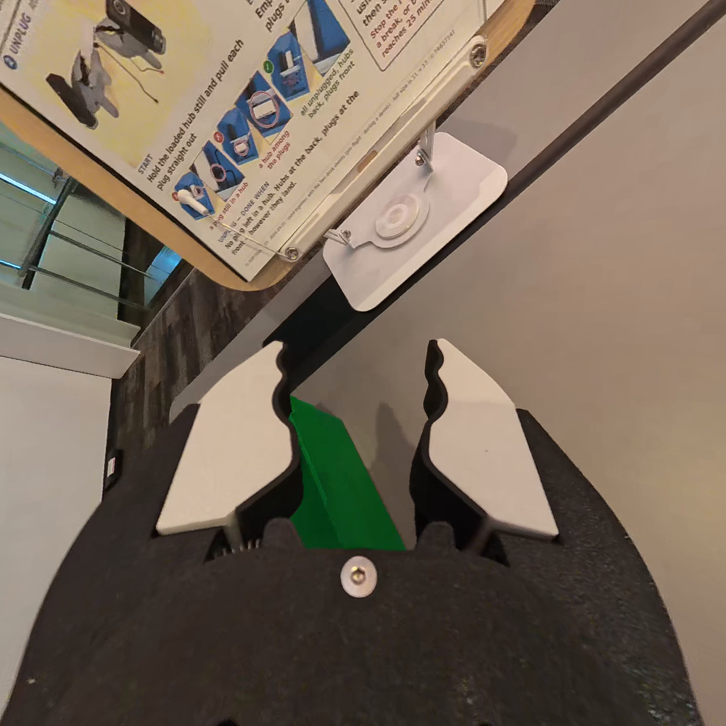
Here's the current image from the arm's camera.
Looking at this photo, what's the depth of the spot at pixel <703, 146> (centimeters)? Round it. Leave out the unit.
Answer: 24
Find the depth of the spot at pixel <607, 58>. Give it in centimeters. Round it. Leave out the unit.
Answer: 30
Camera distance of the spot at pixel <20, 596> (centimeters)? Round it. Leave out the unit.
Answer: 172
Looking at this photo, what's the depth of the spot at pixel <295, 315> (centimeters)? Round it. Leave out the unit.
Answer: 47
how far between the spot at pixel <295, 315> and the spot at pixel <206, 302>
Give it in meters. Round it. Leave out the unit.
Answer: 2.21
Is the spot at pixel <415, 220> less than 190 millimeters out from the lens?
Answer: No.
